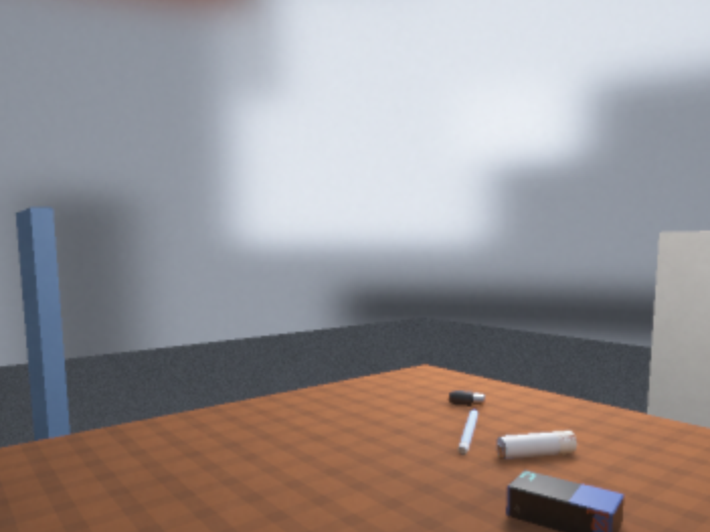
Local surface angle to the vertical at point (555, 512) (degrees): 0
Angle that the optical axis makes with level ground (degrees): 2
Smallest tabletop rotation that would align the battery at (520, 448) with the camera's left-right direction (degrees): 12
